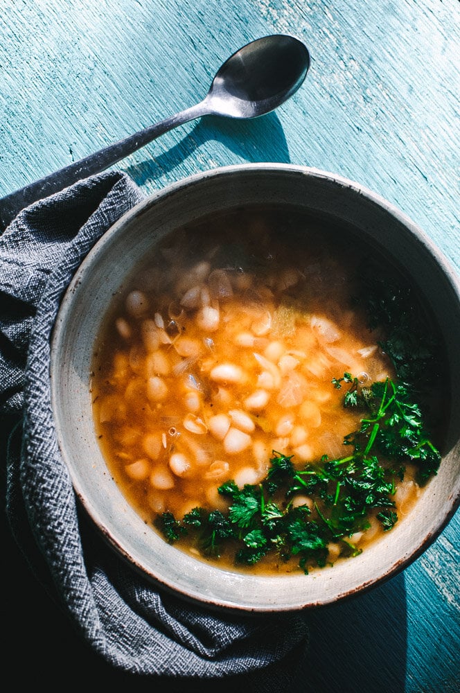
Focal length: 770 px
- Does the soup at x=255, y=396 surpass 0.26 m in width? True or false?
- false
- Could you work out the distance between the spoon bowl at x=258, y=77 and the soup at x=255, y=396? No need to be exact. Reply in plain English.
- Approximately 0.14 m.
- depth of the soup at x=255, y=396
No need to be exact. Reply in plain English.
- 0.31 m.
